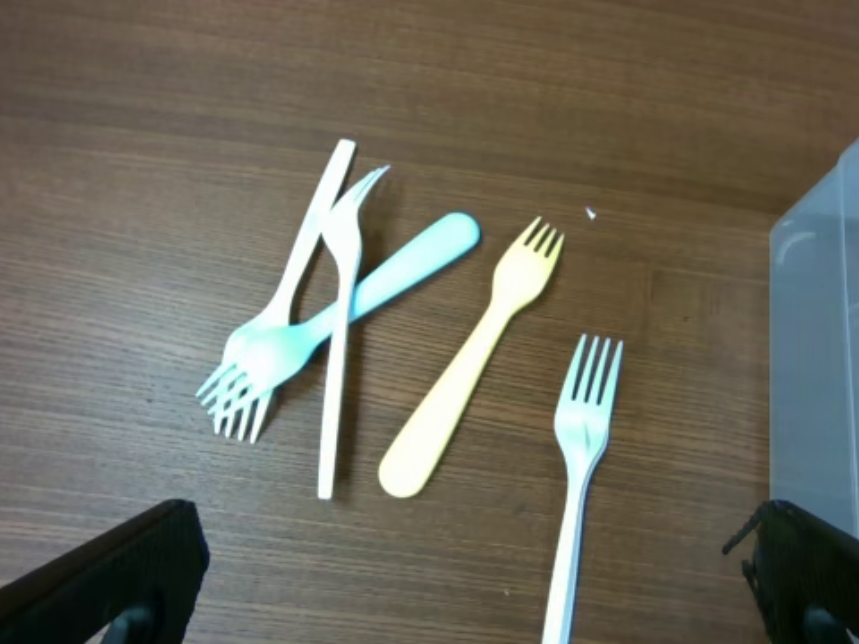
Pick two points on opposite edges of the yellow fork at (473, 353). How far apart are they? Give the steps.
Actual size ≈ 15.9 cm
Edge pixels: (388, 494), (550, 228)
Size in the image = √((550 − 388)² + (494 − 228)²) = 311 px
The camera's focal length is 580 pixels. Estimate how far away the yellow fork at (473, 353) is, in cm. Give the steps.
Distance from the camera = focal length × actual size / size in the image = 580 × 15.9 / 311 = 29.7 cm
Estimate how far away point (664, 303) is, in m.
0.306
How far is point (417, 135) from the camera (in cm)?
32.7
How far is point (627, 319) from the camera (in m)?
0.301
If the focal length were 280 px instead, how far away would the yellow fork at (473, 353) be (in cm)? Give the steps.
Distance from the camera = focal length × actual size / size in the image = 280 × 15.9 / 311 = 14.3 cm
